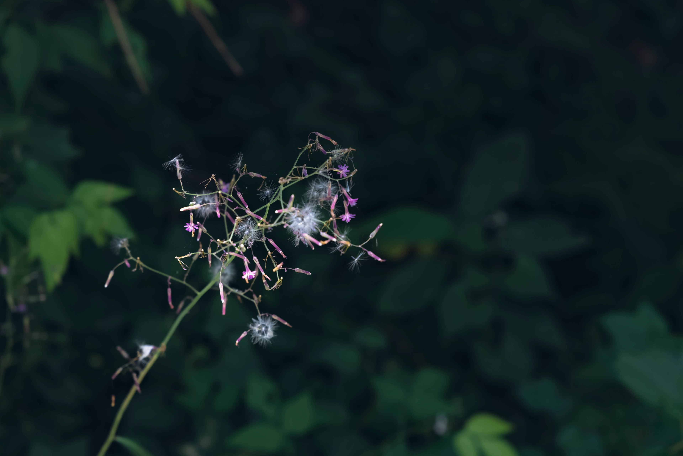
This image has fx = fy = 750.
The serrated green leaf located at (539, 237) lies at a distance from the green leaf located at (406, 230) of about 9 centimeters.
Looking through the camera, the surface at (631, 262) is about 59 centimeters away.
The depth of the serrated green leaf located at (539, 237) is 52 centimeters.
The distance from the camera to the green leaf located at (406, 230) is 51 centimeters.
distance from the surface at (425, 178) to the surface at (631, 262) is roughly 18 centimeters
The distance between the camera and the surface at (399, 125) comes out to 56 centimeters.
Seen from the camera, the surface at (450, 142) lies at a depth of 57 centimeters.
